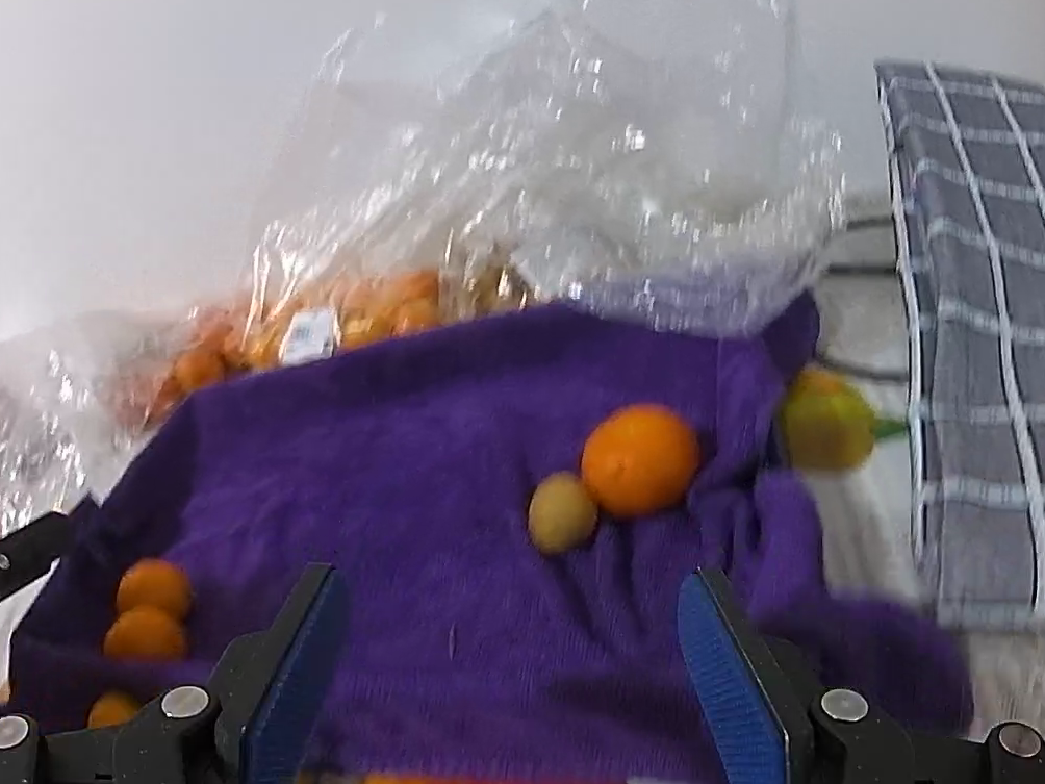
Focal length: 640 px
What gripper opening do I need for the small yellow-green fruit @ (561, 511), in millimeters? Just the number.
Answer:
24
Estimate the camera's range to the small yellow-green fruit @ (561, 511). Give it in millimeters. Just the number.
Answer:
211
